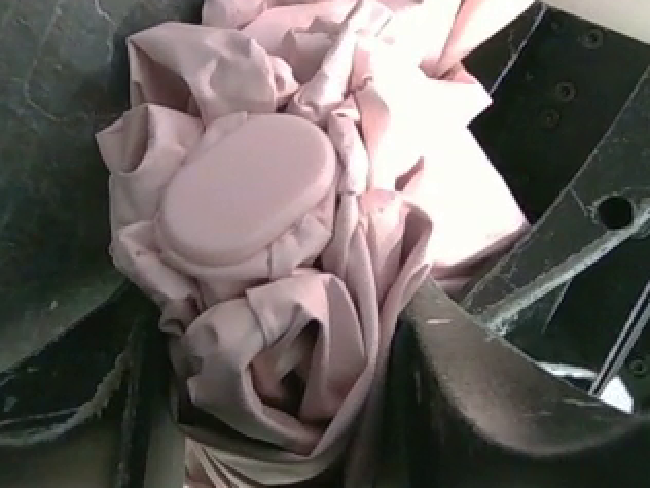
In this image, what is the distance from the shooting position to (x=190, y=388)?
0.110 meters

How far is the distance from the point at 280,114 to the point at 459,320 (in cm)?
3.7

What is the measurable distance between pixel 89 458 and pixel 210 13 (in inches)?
2.82

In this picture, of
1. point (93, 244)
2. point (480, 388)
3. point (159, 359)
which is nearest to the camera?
point (480, 388)

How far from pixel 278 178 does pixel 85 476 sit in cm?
4.9

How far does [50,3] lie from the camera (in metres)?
0.093

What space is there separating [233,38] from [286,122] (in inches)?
0.57

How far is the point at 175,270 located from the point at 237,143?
1.9 cm

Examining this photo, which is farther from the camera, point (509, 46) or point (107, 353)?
point (509, 46)

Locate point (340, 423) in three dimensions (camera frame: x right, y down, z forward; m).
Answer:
(0.002, 0.024, 0.113)

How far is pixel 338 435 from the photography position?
0.372ft

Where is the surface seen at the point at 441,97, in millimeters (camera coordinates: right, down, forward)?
(19, -24, 133)

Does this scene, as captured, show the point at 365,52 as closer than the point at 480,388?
No

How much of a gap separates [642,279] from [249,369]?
110 mm

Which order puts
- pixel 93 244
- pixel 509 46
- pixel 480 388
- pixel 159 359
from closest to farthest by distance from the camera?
1. pixel 480 388
2. pixel 159 359
3. pixel 93 244
4. pixel 509 46

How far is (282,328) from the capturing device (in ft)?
0.348

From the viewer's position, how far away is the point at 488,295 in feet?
0.530

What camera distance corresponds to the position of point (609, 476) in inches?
1.74

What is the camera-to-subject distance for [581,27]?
20.9 cm

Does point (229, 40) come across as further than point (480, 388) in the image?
Yes

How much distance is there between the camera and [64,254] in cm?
12.2

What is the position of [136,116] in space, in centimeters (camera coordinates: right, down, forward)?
(-2.6, -1.8, 11.1)

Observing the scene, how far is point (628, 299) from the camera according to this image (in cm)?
18.4
